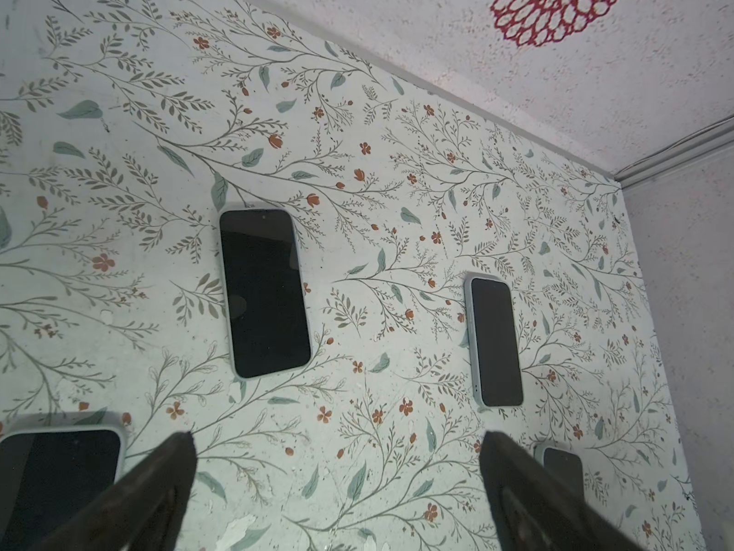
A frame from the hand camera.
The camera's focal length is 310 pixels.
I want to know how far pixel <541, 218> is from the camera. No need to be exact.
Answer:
54 centimetres
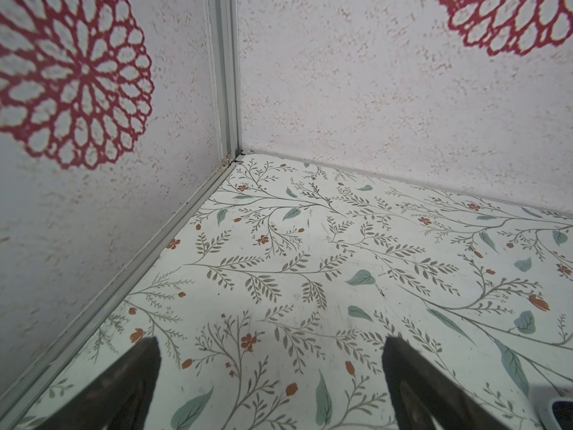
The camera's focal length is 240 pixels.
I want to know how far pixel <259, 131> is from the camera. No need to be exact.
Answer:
47 centimetres
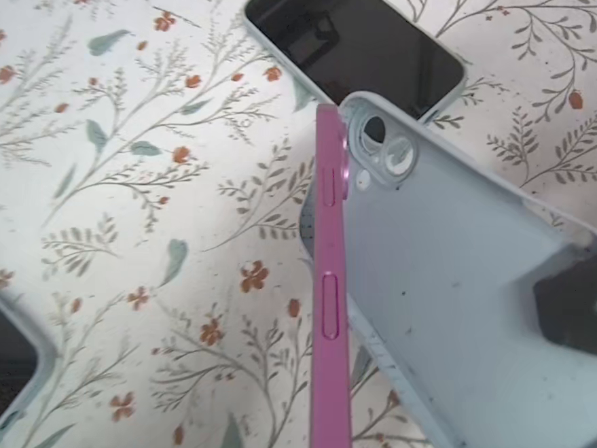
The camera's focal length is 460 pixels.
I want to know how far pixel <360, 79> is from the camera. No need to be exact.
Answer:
28 centimetres
